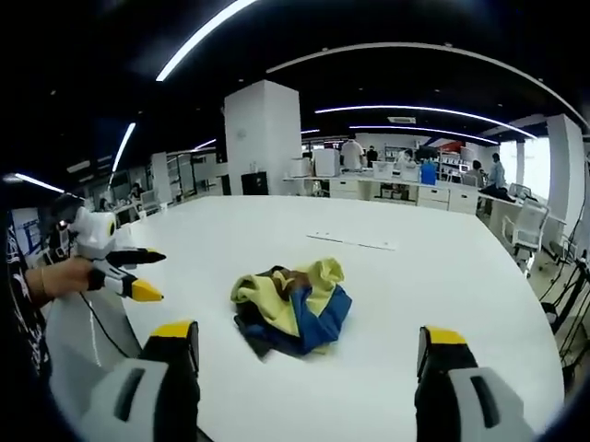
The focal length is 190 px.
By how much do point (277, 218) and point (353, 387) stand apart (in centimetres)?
76.4

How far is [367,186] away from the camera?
106.50 inches

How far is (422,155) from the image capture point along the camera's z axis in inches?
183.69

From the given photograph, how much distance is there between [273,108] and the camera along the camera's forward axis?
8.575ft

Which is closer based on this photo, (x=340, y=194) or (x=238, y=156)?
(x=340, y=194)

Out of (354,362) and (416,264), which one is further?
(416,264)

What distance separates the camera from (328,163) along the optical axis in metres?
2.482

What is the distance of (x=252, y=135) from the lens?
107.99 inches

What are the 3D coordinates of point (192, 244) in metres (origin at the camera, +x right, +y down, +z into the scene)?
(-0.432, 0.031, 0.656)

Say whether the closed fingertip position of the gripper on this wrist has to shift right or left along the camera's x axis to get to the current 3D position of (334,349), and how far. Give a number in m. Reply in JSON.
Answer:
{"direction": "right", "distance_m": 0.031}

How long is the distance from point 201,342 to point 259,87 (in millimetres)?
3375

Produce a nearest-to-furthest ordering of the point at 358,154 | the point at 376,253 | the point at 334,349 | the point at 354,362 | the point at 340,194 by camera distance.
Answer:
the point at 354,362, the point at 334,349, the point at 376,253, the point at 340,194, the point at 358,154

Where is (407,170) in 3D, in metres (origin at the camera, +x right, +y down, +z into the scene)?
(1.278, -0.824, 2.098)

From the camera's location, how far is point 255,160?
2.865 metres

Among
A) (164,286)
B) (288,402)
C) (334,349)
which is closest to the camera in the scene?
(288,402)

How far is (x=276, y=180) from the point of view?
296.7 cm

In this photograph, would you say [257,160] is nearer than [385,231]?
No

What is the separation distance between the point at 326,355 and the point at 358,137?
269.13 inches

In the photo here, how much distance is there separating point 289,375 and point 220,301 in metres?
0.219

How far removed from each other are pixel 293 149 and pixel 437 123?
5.029 metres

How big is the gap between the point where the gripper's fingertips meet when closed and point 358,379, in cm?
15.5

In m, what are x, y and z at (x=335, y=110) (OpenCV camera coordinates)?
(0.881, -3.677, 4.780)

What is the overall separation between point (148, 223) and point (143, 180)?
5.194 metres

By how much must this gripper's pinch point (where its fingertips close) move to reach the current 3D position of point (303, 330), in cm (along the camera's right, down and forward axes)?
(-1.3, 7.3, 11.7)

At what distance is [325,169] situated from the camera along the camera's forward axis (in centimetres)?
253.1

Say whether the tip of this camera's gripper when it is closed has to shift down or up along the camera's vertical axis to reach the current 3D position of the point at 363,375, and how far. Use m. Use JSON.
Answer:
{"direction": "down", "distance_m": 0.126}

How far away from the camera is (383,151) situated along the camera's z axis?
5.589 meters
